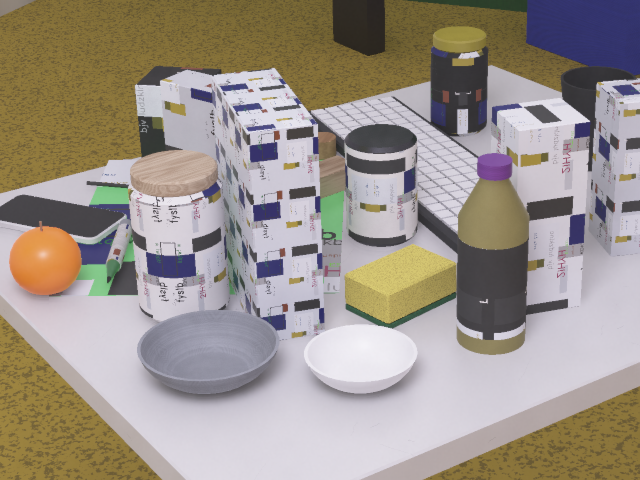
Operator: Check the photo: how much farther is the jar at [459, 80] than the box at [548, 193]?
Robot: 0.42 metres
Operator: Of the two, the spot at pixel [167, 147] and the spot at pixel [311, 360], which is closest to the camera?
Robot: the spot at pixel [311, 360]
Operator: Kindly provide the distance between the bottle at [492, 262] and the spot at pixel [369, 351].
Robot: 0.14 metres
